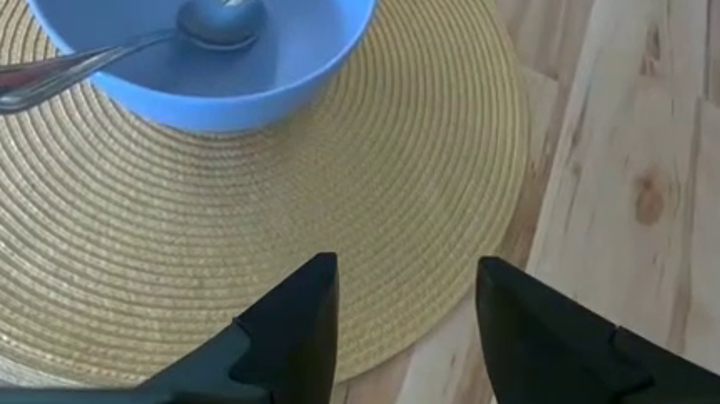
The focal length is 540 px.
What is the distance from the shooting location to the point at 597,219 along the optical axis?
1.041ft

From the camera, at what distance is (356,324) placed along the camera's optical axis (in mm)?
263

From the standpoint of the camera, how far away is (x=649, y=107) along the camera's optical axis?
360 millimetres

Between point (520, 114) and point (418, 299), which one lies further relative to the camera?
point (520, 114)

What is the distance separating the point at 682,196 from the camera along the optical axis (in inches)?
13.26

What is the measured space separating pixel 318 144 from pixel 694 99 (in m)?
0.271

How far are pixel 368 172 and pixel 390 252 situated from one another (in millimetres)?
46

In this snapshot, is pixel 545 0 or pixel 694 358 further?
pixel 545 0

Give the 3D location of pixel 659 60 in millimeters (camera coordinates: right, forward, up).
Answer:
(214, 379, 101)

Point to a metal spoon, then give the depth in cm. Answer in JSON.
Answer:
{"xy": [99, 57], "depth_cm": 20.3}

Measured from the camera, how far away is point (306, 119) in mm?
300

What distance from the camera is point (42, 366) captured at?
0.229 metres

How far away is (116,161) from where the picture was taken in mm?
268

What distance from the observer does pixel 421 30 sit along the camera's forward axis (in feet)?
1.120

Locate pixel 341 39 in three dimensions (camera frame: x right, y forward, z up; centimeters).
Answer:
(-0.9, 25.3, 7.7)

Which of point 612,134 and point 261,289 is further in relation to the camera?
point 612,134

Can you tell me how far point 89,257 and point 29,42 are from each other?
12.5cm

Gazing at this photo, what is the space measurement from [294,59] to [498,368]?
225 mm
